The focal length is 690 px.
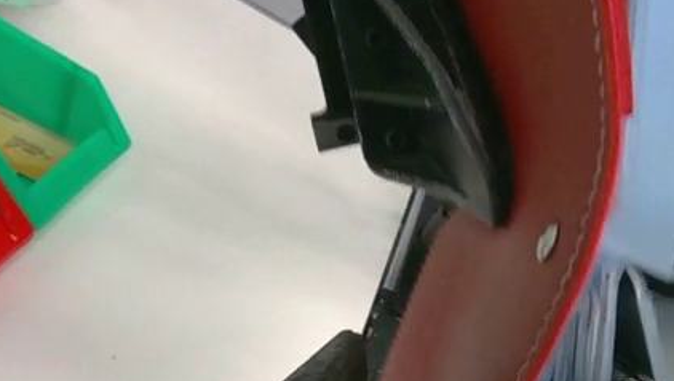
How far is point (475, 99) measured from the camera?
0.148m

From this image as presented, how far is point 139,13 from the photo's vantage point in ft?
2.594

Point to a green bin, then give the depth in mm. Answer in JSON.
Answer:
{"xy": [75, 104], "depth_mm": 624}

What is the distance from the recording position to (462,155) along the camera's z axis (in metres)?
0.155

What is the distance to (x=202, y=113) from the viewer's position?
0.733 meters

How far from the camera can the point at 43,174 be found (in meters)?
0.617

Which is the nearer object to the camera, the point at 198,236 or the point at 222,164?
the point at 198,236

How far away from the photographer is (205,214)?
2.147 ft

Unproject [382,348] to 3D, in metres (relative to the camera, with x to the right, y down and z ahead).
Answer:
(0.042, 0.145, 0.631)

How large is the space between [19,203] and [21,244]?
31 millimetres

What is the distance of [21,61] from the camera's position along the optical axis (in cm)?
61.5

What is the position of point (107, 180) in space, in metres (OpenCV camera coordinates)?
(-0.190, -0.006, 0.640)

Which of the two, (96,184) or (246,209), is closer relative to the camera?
(96,184)

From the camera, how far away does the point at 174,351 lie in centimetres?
56.1

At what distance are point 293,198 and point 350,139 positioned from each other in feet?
1.575

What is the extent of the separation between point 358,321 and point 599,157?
549 mm

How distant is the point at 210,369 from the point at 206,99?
11.80 inches
